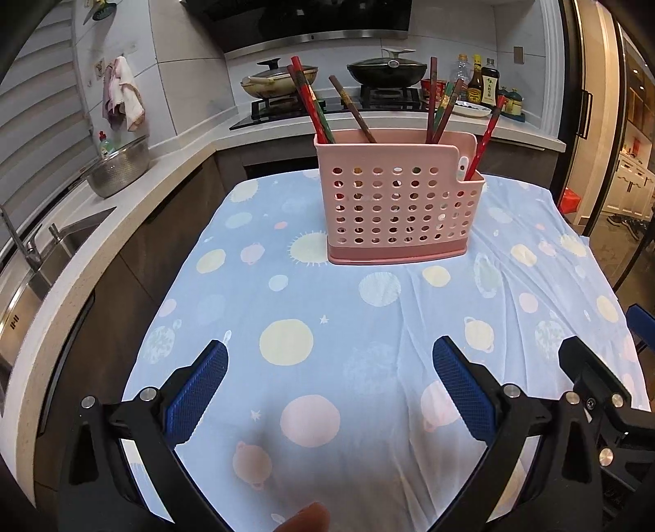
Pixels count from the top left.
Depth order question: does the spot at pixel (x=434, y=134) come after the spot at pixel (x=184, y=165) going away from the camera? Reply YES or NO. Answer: NO
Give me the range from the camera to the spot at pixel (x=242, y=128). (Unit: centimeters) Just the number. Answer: 74.7
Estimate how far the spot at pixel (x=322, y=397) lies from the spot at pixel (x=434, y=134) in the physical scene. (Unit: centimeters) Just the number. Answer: 28.4
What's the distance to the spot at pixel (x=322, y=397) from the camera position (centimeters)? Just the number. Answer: 19.3
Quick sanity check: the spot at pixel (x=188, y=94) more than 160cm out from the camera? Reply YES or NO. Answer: NO
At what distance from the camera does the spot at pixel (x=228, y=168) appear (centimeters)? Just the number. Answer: 78.4
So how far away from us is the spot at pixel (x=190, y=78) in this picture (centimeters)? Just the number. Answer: 68.1
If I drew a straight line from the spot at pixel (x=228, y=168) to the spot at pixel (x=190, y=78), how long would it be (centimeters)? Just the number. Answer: 46.1
